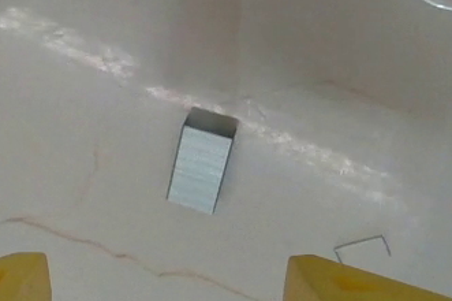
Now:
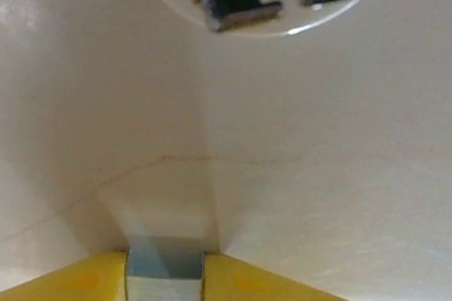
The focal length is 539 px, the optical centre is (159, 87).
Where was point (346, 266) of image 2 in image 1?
[407, 210]
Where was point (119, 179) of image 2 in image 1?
[295, 91]
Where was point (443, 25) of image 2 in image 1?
out of view
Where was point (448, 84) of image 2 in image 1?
out of view
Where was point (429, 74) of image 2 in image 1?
out of view
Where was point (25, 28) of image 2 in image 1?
out of view
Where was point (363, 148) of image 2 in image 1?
out of view
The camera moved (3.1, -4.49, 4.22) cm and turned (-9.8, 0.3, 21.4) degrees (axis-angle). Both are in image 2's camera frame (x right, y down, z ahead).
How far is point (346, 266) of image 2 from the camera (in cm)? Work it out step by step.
Same point in image 1: (407, 210)
Lens distortion: small
Corrected for the turn = (407, 210) rotated by (9.8, -0.3, -21.4) degrees = (412, 21)
Parallax in y = 21 - 266 = -245 px
Pixels from centre = 21 - 87 = -66 px
Depth = (focal length * move down - pixels from centre * move ahead) / parallax = (539 * (-4.49) - (-66) * 4.22) / (-245) = (-2420.11 - (-278.52)) / (-245) = -2141.59 / (-245) = 8.7 cm
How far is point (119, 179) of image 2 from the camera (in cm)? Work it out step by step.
Same point in image 1: (295, 91)
Lens distortion: small
Corrected for the turn = (295, 91) rotated by (9.8, -0.3, -21.4) degrees = (270, -51)
Parallax in y = -51 - 179 = -230 px
Pixels from centre = -51 - 87 = -138 px
Depth = (focal length * move down - pixels from centre * move ahead) / parallax = (539 * (-4.49) - (-138) * 4.22) / (-230) = (-2420.11 - (-582.36)) / (-230) = -1837.75 / (-230) = 8.0 cm
